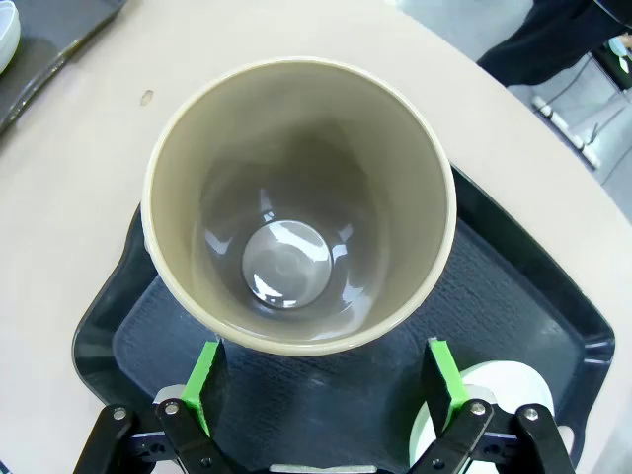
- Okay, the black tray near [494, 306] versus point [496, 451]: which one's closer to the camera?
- point [496, 451]
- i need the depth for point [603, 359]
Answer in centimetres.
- 25.5 cm
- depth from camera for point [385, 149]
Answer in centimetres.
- 12.0 cm
